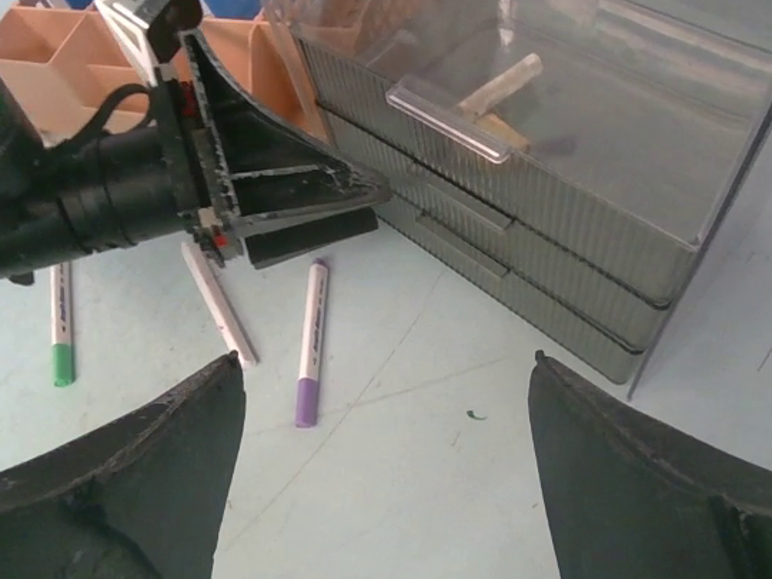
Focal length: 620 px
Q1. Which sideways direction, as seen in the image, moves the gripper away from the purple marker seen at (317, 280)?
A1. right

Q2. Looking at the image, are the gripper's fingertips to the left or to the right of the white marker seen at (211, 283)?
A2. right

Q3. Would the fingertips undershoot the level of the white marker seen at (211, 283) were the gripper moved 50 cm forward along its axis? Reply YES or NO.
A3. NO

